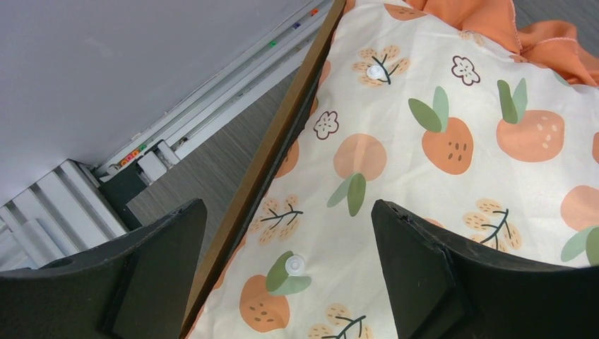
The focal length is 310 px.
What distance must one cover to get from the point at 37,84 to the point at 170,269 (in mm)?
237

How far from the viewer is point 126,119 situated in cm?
35.3

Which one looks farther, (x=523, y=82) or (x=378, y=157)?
(x=523, y=82)

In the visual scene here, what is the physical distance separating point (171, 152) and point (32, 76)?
0.15 m

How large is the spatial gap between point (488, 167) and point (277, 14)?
325 millimetres

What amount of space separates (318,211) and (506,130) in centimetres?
13.6

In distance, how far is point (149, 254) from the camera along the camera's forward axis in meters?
0.09

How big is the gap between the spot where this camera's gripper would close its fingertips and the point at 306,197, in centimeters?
5.7

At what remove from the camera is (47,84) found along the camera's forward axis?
0.809ft

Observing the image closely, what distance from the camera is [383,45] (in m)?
0.22

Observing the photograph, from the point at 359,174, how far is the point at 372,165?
0.033ft

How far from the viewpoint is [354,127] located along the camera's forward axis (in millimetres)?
203

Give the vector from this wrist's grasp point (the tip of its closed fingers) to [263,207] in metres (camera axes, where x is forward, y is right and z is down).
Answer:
(0.068, -0.023, 0.008)

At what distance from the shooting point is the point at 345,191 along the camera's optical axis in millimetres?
195

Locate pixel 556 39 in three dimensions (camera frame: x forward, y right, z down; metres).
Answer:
(0.263, 0.224, -0.113)

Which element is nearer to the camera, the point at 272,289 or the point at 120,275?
the point at 120,275

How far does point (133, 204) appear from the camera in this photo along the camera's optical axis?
335 mm

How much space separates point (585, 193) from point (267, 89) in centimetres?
30.9

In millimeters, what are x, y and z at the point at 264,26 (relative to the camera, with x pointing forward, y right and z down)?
(400, -46, -188)

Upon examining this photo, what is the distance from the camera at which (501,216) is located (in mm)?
186

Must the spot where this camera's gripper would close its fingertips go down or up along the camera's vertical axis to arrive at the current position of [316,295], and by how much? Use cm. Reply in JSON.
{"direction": "down", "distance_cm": 5.6}

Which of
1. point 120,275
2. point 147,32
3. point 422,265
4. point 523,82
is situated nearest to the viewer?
point 120,275

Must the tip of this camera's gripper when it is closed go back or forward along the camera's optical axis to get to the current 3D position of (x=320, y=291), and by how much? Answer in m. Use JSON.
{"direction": "forward", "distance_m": 0.032}

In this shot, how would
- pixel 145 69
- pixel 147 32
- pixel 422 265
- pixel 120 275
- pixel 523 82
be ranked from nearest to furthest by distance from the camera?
pixel 120 275
pixel 422 265
pixel 523 82
pixel 147 32
pixel 145 69

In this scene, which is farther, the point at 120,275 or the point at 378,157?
the point at 378,157

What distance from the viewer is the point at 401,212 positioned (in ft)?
0.41

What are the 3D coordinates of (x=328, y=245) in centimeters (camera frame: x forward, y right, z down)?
(18.6, 1.7, 4.6)
